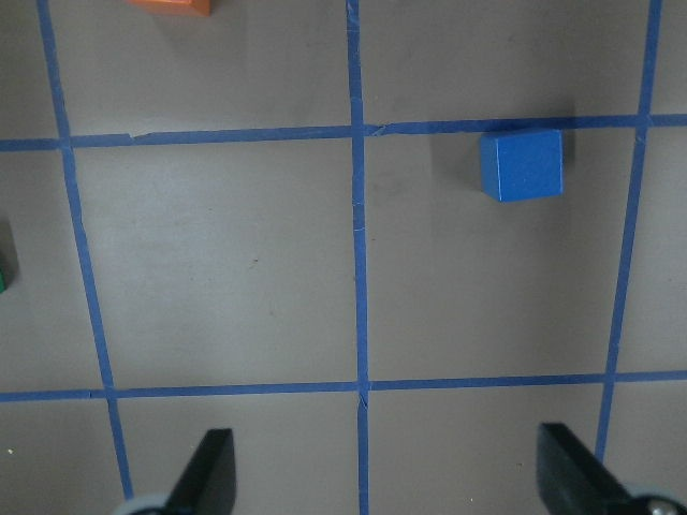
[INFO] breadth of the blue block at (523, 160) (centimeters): 6
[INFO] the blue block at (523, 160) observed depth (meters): 0.37
